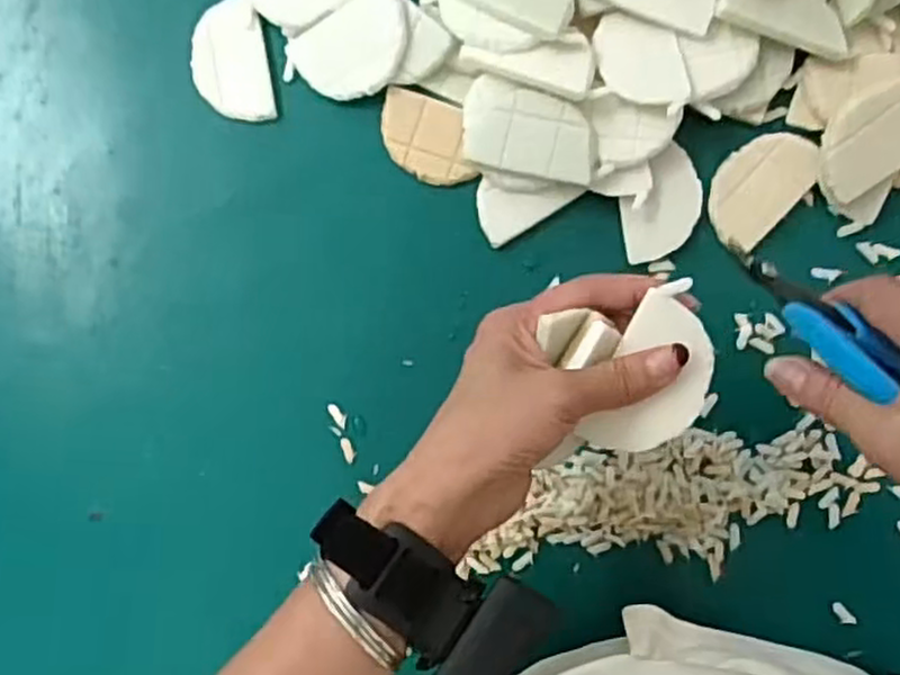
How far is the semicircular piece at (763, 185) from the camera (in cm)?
43.6
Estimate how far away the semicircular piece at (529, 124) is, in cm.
43.0
